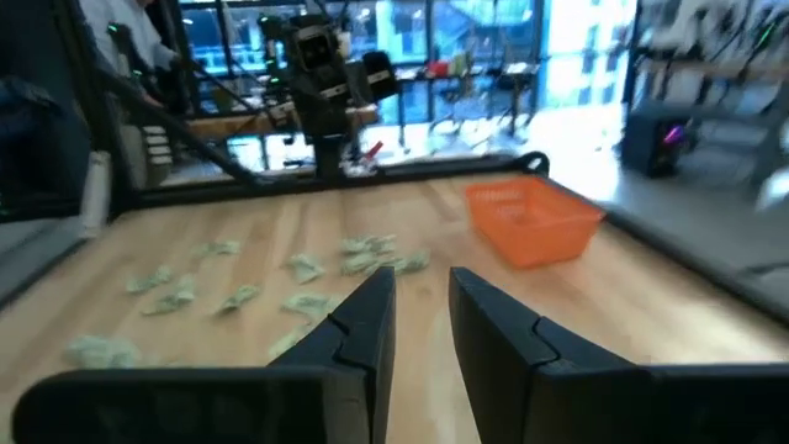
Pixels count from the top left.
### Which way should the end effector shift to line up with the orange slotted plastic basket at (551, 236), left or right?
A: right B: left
A: right

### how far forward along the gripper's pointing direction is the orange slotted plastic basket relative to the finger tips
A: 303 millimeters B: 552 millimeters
A: 303 millimeters

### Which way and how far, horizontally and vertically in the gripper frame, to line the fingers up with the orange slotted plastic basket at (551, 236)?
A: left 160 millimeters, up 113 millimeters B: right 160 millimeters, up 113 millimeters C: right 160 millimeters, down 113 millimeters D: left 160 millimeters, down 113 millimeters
C: right 160 millimeters, down 113 millimeters

